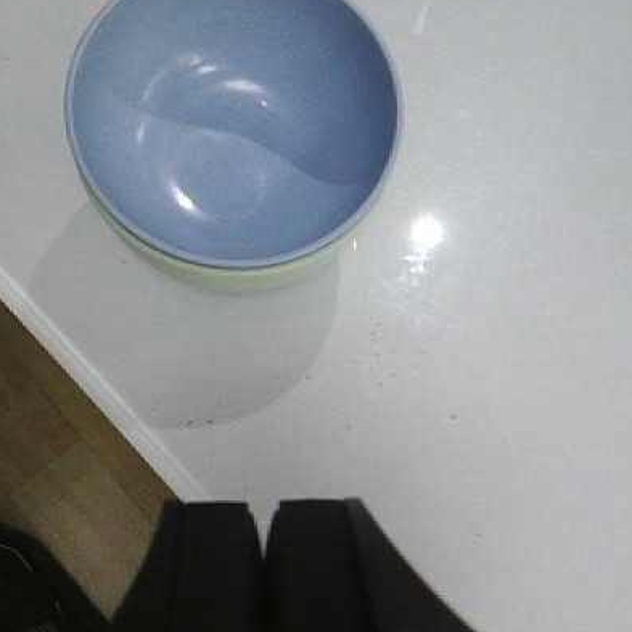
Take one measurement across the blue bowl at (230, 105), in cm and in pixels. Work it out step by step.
Real size ≈ 13.3 cm
Edges: (68, 124), (396, 124)
Size in the image = 396 − 68 = 328 px
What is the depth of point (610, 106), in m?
0.419
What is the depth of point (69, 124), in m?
0.310
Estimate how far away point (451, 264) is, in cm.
37.9
